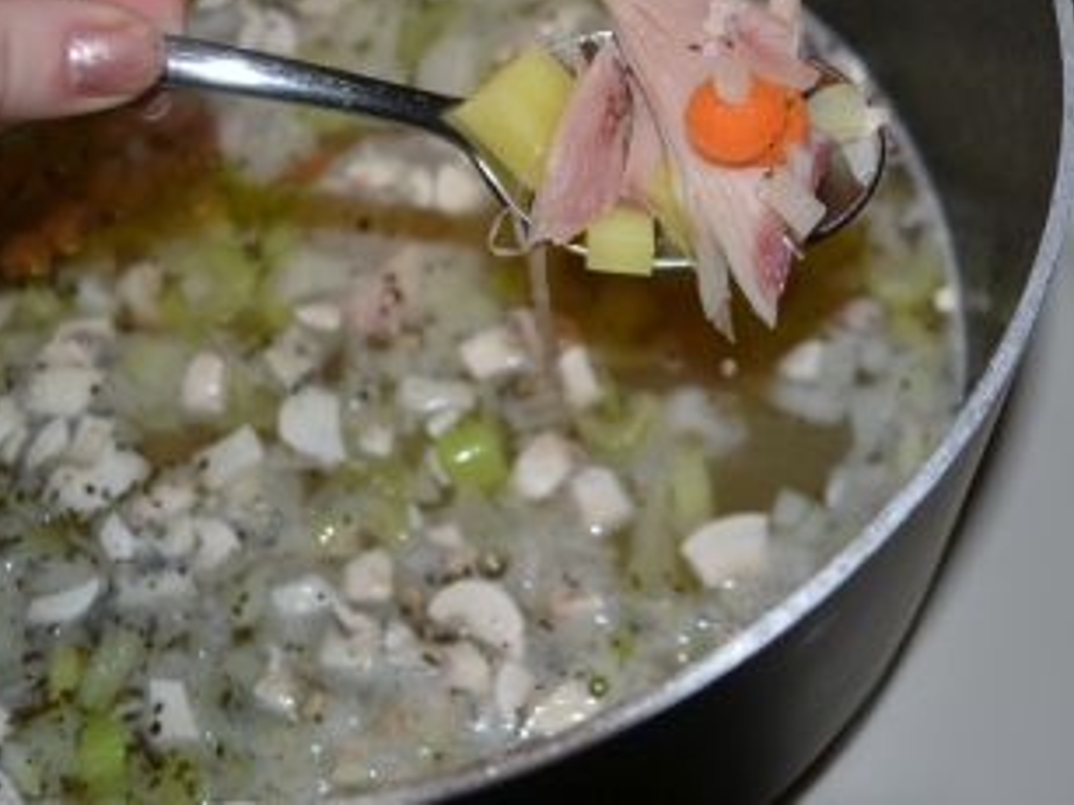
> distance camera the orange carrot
45.0 cm
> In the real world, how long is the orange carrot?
2.0 cm
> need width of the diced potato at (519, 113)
2.1 cm
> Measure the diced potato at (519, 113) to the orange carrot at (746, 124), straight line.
4.0 cm
